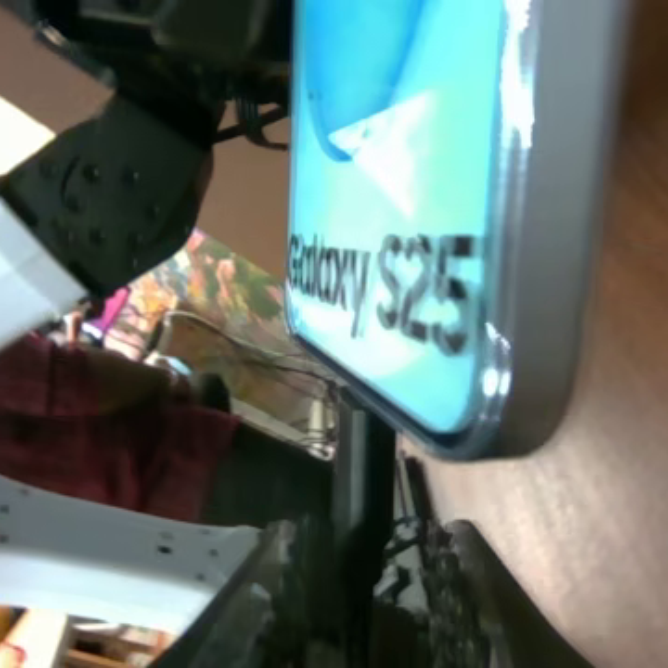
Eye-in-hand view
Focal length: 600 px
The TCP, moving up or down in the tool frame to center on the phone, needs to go 0.069 meters up.
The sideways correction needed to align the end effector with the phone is 0.008 meters right.
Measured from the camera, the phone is 0.046 meters away.
